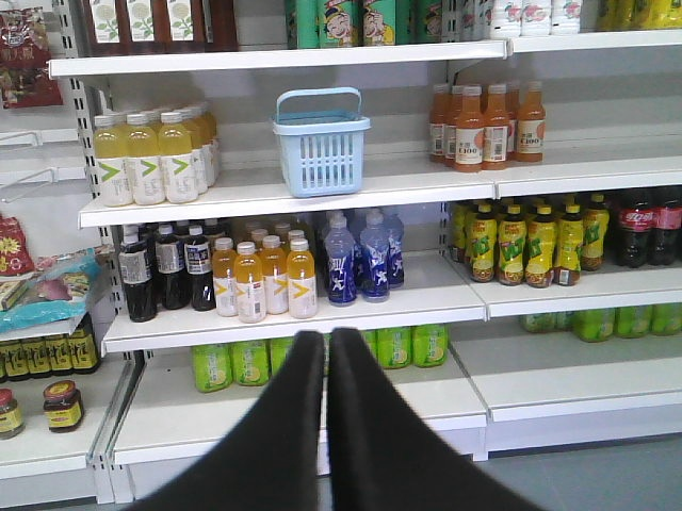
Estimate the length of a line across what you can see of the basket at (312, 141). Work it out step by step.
Actual size ≈ 16.9 cm
Endpoints: (279, 144), (362, 139)
Size in the image = √((362 − 279)² + (144 − 139)²) = 83 px
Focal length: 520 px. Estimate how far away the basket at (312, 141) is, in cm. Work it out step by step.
Depth = focal length × actual size / size in the image = 520 × 16.9 / 83 = 105.9 cm
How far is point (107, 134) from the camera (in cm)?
105.5
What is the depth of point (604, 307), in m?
1.266
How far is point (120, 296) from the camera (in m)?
1.423
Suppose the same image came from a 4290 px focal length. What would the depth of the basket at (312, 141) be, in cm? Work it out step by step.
Depth = focal length × actual size / size in the image = 4290 × 16.9 / 83 = 873.5 cm
